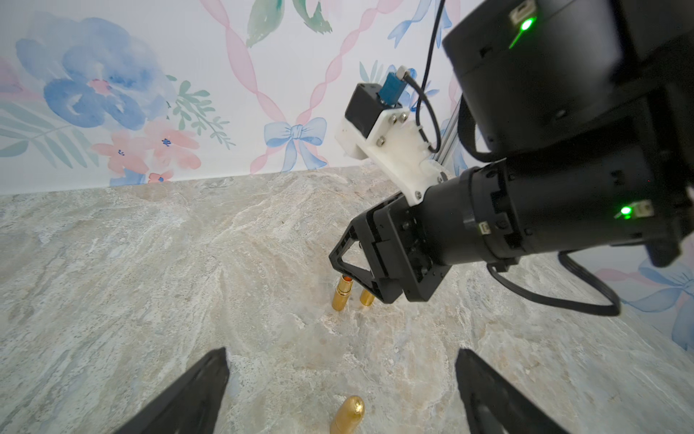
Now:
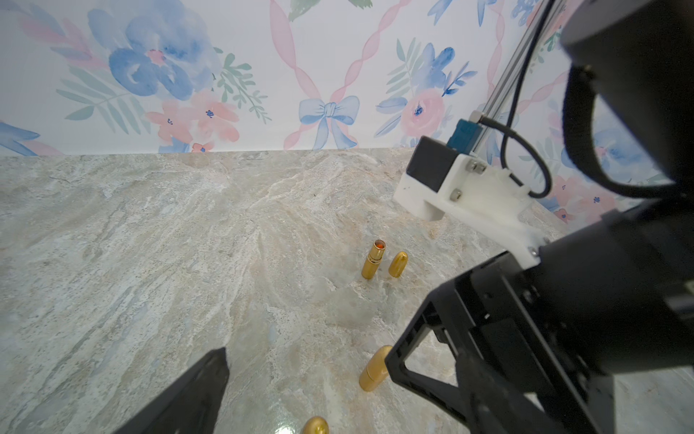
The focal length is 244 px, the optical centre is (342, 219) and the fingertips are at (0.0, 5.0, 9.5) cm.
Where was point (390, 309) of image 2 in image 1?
[362, 342]
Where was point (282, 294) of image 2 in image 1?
[246, 339]
